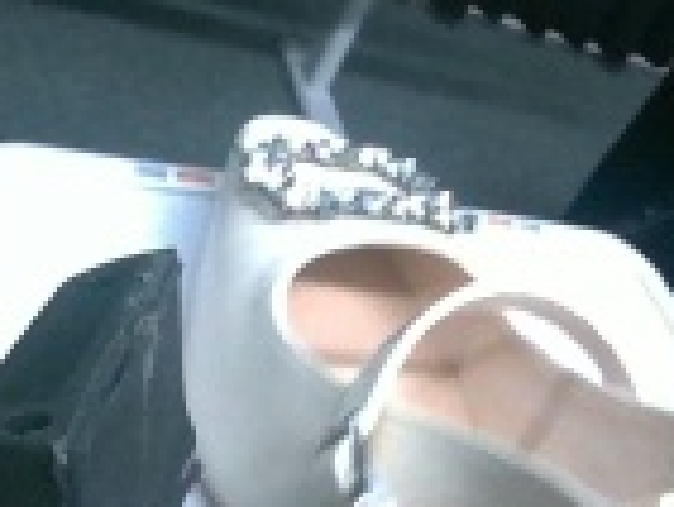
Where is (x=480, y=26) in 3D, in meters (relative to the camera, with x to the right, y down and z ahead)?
(0.345, -0.542, 2.512)

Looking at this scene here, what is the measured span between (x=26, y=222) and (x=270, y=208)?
6.3 centimetres

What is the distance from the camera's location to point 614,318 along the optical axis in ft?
1.103

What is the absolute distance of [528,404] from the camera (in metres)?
0.226

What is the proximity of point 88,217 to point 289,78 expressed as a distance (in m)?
1.723

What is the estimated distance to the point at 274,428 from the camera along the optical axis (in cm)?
19.8

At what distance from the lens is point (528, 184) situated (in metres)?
2.050

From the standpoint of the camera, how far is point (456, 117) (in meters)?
2.126

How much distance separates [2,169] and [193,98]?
60.55 inches

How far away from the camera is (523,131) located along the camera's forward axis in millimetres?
2195

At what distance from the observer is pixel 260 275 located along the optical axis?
0.223 meters

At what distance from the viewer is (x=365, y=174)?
26.1 centimetres

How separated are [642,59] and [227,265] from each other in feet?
8.326

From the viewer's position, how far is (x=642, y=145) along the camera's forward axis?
1517 millimetres

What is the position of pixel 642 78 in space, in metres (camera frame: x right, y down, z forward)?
(0.791, -0.448, 2.689)

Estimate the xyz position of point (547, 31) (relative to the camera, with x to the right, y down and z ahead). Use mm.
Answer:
(498, -523, 2473)
